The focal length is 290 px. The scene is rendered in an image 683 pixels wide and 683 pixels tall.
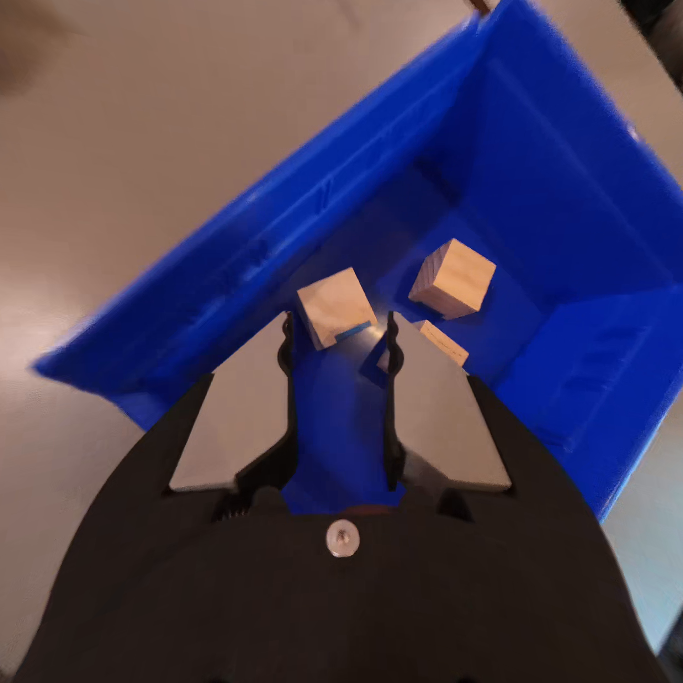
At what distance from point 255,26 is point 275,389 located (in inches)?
11.69

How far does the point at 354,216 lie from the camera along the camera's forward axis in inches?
8.89

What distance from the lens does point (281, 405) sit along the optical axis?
8.1cm

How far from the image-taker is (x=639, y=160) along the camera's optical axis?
16.3 cm

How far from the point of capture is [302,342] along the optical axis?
21.1cm

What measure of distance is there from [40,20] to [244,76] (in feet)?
0.427

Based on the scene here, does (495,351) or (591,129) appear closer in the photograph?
(591,129)

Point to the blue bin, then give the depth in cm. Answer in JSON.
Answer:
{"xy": [554, 222], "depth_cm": 21.2}

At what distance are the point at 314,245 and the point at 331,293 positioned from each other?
4.7 cm

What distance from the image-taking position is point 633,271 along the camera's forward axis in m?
0.202

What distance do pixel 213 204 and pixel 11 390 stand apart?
0.169 m

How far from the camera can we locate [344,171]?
153 mm

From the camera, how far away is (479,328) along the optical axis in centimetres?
24.4

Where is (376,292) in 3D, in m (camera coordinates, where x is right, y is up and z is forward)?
(0.027, 0.038, 0.226)

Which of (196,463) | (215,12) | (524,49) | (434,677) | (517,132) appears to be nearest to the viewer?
(434,677)

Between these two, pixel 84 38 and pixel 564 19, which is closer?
pixel 84 38

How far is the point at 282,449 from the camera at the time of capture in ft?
0.229

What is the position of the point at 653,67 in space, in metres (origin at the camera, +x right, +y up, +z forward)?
(0.347, 0.305, 0.319)
